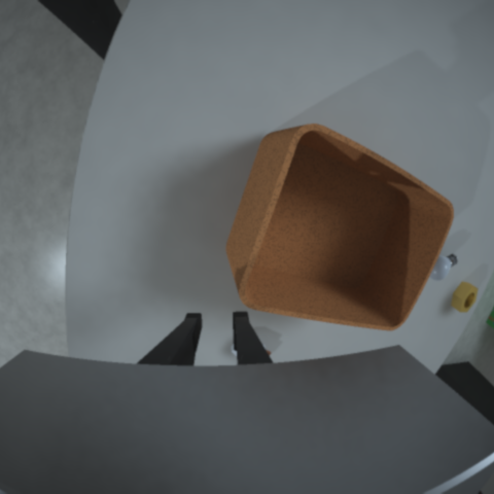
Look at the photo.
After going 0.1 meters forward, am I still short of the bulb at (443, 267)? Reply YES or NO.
NO
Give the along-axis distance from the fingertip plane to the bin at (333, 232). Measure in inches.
2.9 inches
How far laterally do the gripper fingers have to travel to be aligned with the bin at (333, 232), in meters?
0.098 meters right
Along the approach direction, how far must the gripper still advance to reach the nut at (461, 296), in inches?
4.1 inches
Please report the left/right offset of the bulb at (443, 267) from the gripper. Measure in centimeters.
23.6 centimeters right
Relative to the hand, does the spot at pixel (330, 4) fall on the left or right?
right
